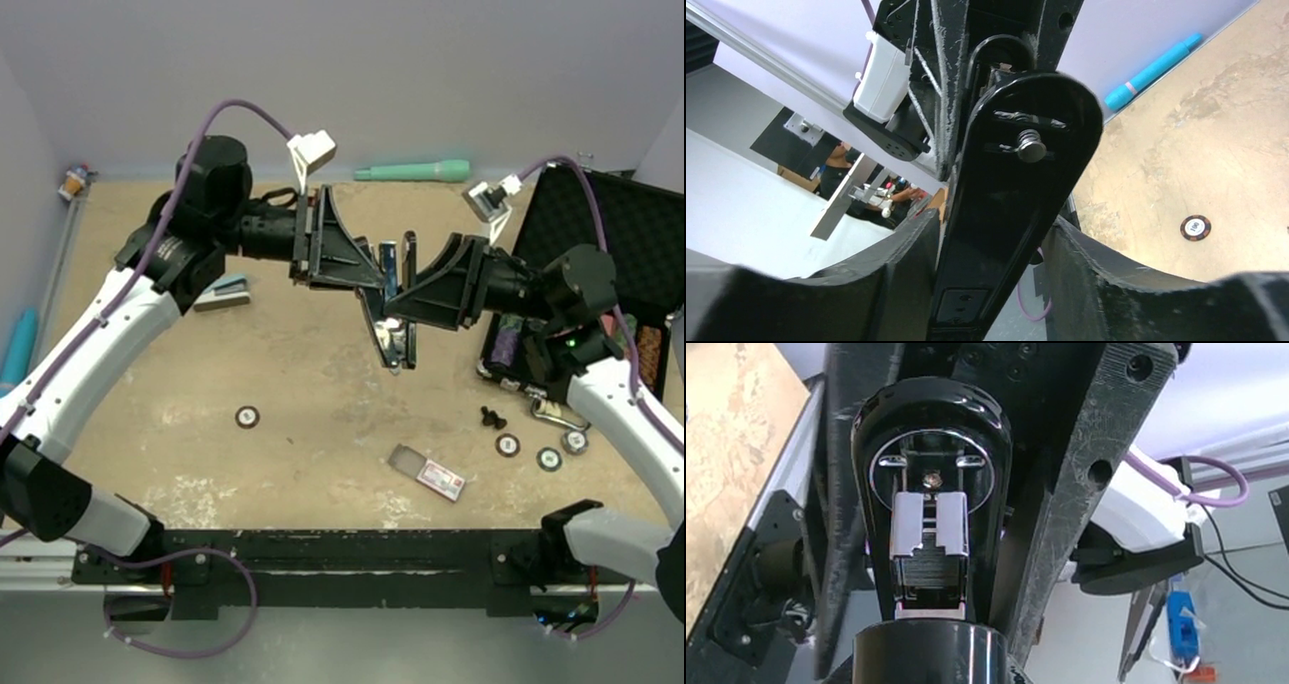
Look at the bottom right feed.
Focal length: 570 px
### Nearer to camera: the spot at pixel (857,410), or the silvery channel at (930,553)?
The silvery channel at (930,553) is closer to the camera.

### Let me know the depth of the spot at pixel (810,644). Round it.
Around 65 cm.

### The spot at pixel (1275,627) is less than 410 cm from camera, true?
yes

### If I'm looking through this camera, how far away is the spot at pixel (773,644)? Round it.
Its depth is about 59 cm.

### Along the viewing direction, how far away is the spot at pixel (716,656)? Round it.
53 cm.

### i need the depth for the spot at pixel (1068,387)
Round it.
It's roughly 18 cm from the lens.

